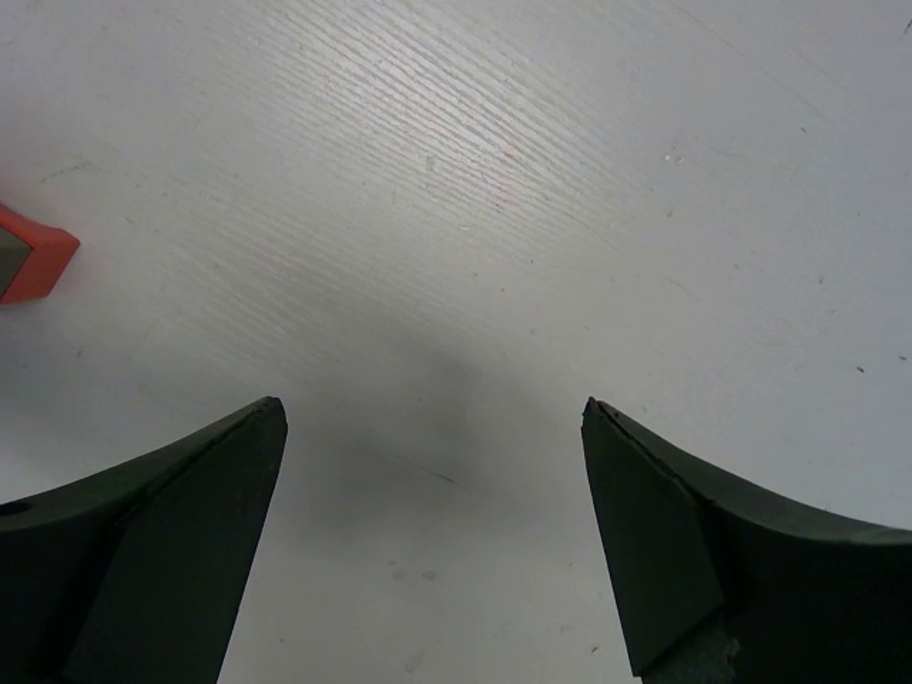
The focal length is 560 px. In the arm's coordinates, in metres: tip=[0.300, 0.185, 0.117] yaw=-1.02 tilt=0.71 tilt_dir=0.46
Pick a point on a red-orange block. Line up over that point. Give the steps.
Red-orange block: pixel (39, 250)
Where the gripper would land: (425, 345)
Gap right in the image ≈ -0.144 m
Gap up in the image ≈ 0.042 m
Image right, in the arm's axes = (cos(yaw), sin(yaw)) = (cos(-1.02), sin(-1.02)) = (0.523, -0.852)
Image up, in the arm's axes = (-sin(yaw), cos(yaw)) = (0.852, 0.523)
Move = gap right * image right + gap up * image up = -0.144 * (0.523, -0.852) + 0.042 * (0.852, 0.523) = (-0.040, 0.145) m
Goal = tip + move = (0.300, 0.185) + (-0.040, 0.145) = (0.260, 0.330) m
Length of the move = sqrt((-0.040)^2 + 0.145^2) = 0.150 m
Lined up already (within 0.02 m)? 0.150 >= 0.02, so no
